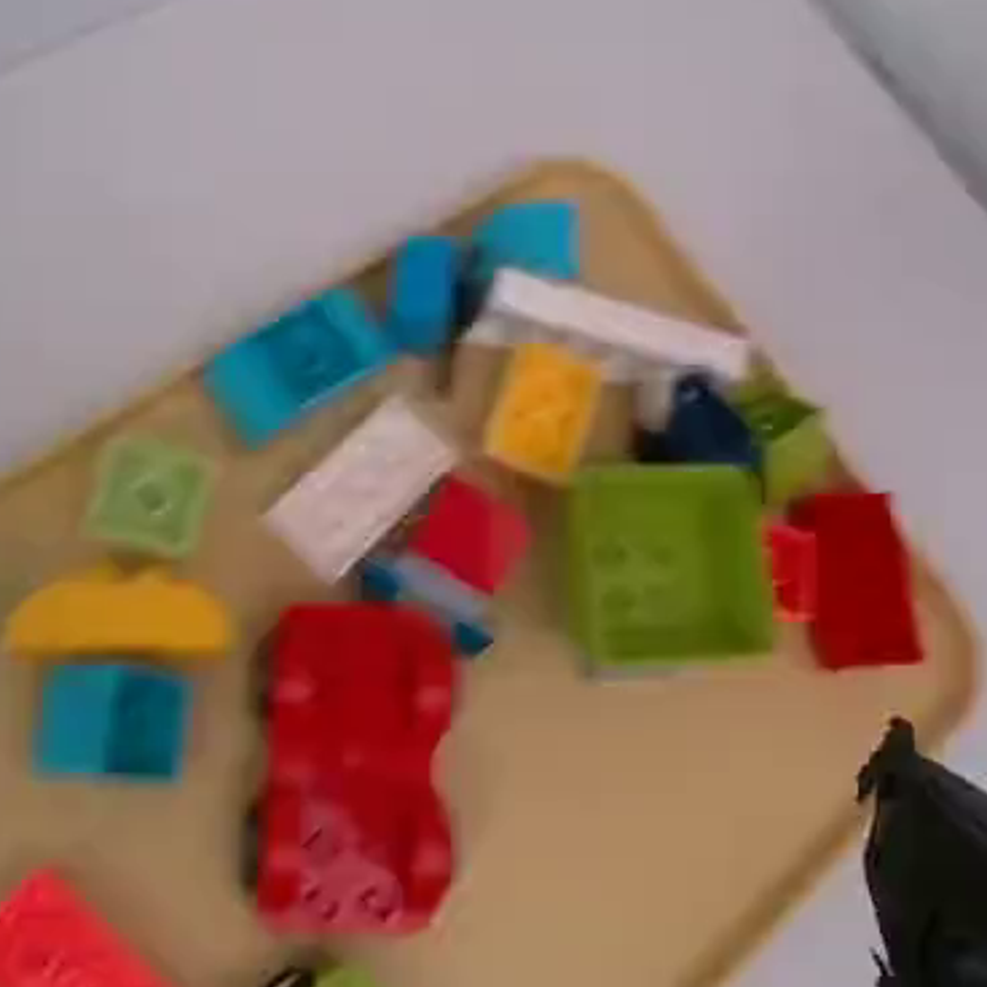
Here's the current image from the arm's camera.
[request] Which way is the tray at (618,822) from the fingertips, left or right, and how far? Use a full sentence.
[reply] Compared with the fingertips, the tray at (618,822) sits off to the side by 7.0 centimetres right.
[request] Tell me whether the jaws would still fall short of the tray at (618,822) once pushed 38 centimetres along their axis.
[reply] Nope
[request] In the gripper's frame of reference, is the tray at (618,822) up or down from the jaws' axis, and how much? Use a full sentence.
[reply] To line the gripper up with the tray at (618,822) in its own frame, it must move 19.9 centimetres down.
